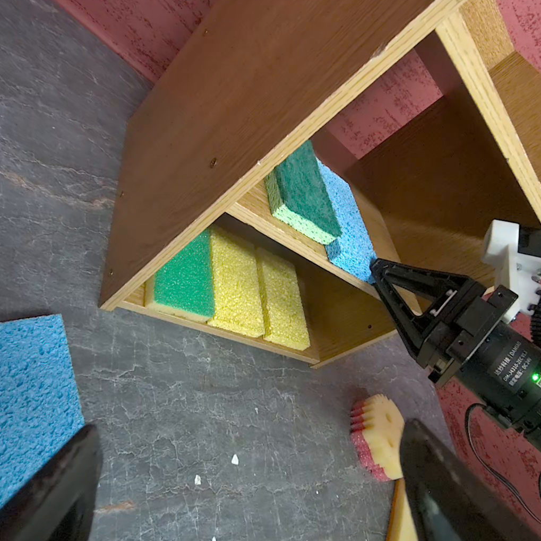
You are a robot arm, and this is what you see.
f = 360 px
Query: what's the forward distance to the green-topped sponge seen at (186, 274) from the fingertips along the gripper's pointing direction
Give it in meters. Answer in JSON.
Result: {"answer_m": 0.253}
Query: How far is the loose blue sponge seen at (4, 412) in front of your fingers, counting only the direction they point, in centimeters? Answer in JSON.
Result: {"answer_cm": 10.0}
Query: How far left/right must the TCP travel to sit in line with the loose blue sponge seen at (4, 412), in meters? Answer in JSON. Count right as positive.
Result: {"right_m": -0.156}
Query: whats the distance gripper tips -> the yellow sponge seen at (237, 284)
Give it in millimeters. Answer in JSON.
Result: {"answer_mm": 331}
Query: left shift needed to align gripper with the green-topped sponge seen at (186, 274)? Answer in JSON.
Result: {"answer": true}
